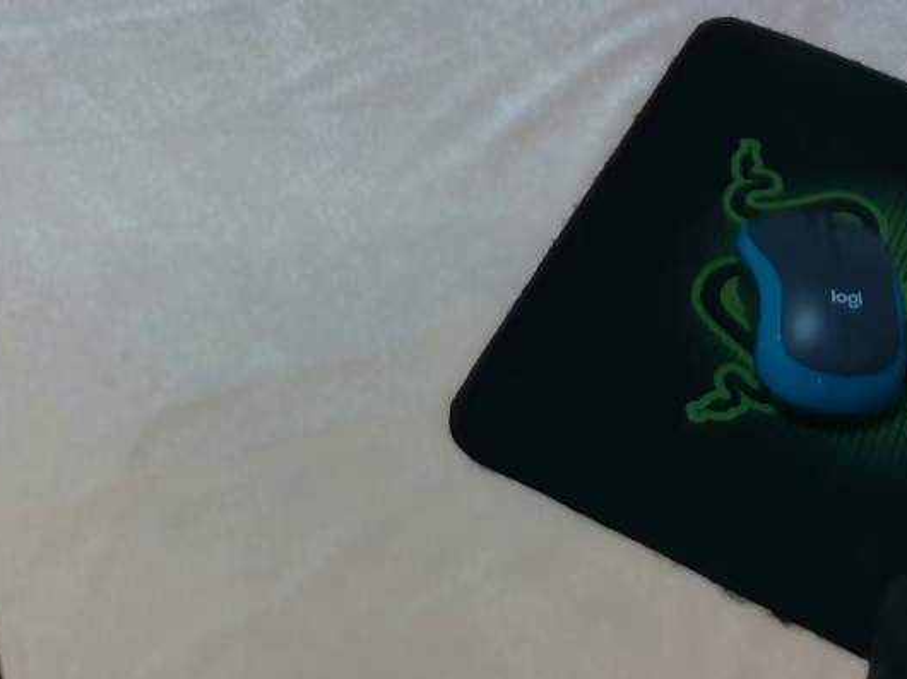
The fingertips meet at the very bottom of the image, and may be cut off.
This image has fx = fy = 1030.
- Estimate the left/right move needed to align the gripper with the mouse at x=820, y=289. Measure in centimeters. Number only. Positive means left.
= -15.1
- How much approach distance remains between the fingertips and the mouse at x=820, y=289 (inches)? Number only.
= 10.3
